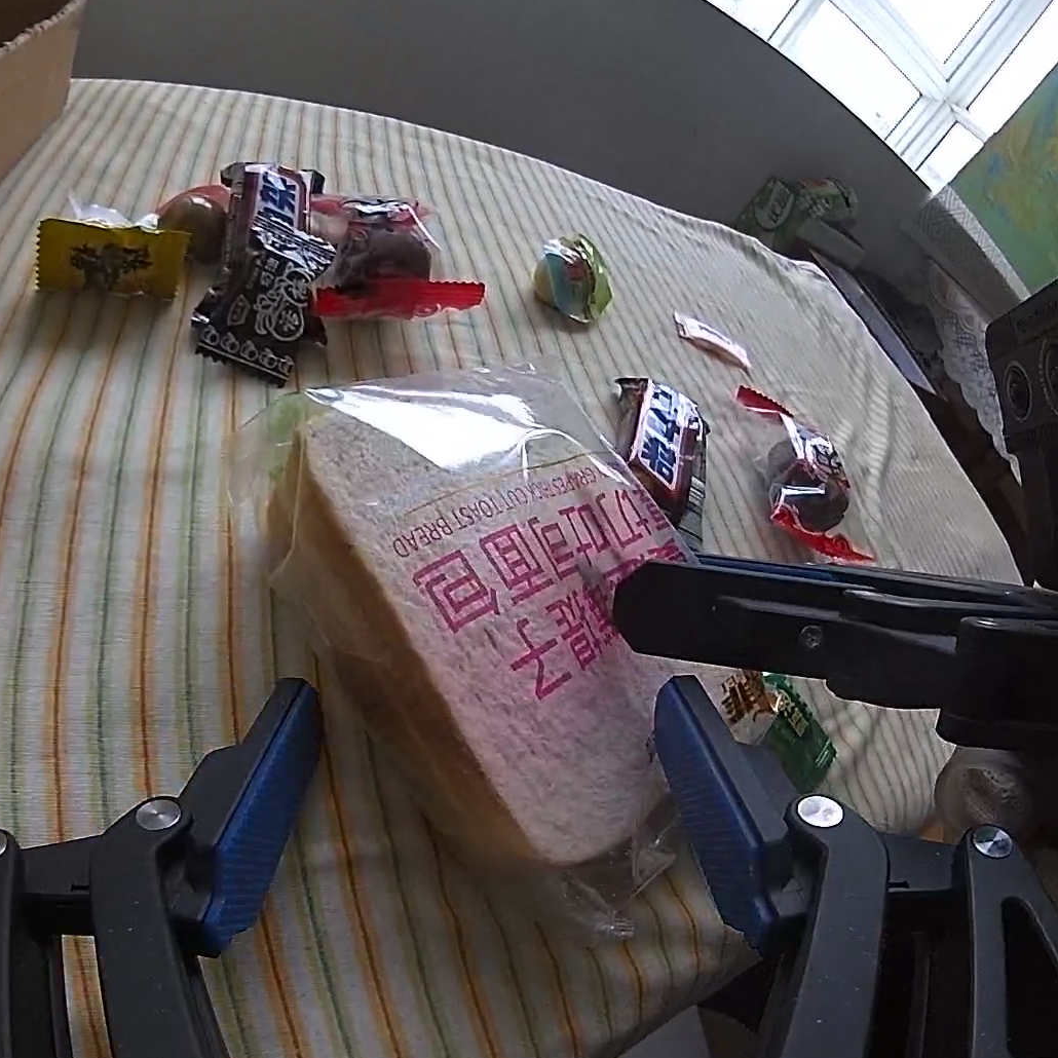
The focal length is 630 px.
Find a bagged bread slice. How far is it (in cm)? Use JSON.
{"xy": [457, 594], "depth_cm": 10.7}
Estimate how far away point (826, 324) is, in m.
0.414
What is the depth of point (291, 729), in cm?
10.0
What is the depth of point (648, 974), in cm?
11.4
